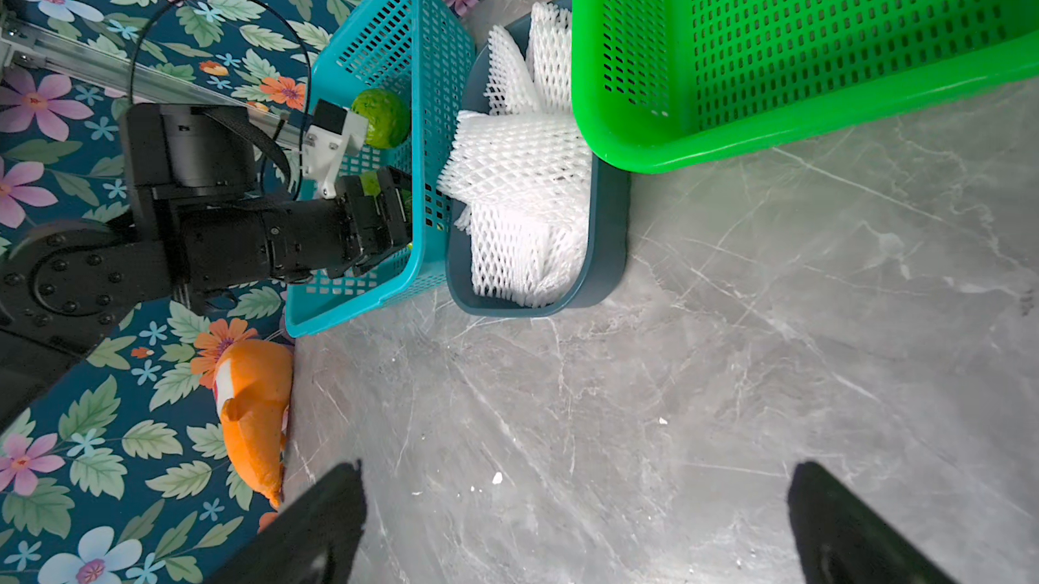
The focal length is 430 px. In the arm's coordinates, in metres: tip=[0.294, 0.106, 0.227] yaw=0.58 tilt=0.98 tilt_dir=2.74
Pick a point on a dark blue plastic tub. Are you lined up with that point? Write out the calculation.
Dark blue plastic tub: at (598, 279)
Going straight down, the gripper lands at: (807, 423)
Error right in the picture ≈ -0.118 m
Error up in the picture ≈ 0.090 m
Picture right, in the arm's axes = (cos(yaw), sin(yaw)) = (cos(0.58), sin(0.58)) = (0.836, 0.548)
Picture up, in the arm's axes = (-sin(yaw), cos(yaw)) = (-0.548, 0.836)
Move = error right · picture right + error up · picture up = -0.118 · (0.836, 0.548) + 0.090 · (-0.548, 0.836) = (-0.148, 0.011) m
Goal = tip + move = (0.294, 0.106) + (-0.148, 0.011) = (0.146, 0.117) m
Distance to move = √((-0.148)² + 0.011²) = 0.148 m
Lined up (within 0.02 m)? 0.148 ≥ 0.02, so no
